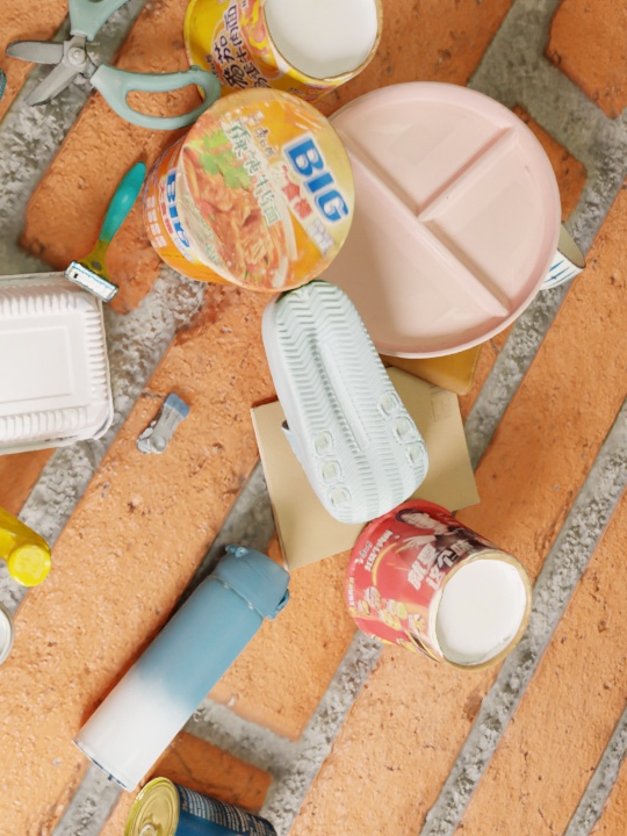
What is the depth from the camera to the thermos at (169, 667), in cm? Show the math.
Edge pixels: (271, 559), (102, 769)
Physical span across the view ≈ 22.1 cm
Span in the image = √((271 − 102)² + (769 − 559)²) = 270 px
Focal length ≈ 1070 px
Distance from the camera = focal length × physical span / span in the image = 1070 × 22.1 / 270 = 87.6 cm
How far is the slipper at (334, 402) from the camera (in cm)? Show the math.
Edge pixels: (281, 294), (392, 509)
Physical span across the view ≈ 20.4 cm
Span in the image = √((392 − 281)² + (509 − 294)²) = 242 px
Distance from the camera = focal length × physical span / span in the image = 1070 × 20.4 / 242 = 90.2 cm
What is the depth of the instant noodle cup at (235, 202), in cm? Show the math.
Edge pixels: (141, 191), (353, 189)
Physical span across the view ≈ 16.7 cm
Span in the image = √((353 − 141)² + (191 − 189)²) = 212 px
Distance from the camera = focal length × physical span / span in the image = 1070 × 16.7 / 212 = 84.3 cm
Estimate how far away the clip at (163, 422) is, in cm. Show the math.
Edge pixels: (181, 399), (143, 453)
Physical span across the view ≈ 5.5 cm
Span in the image = √((181 − 143)² + (453 − 399)²) = 66 px
Distance from the camera = focal length × physical span / span in the image = 1070 × 5.5 / 66 = 89.2 cm
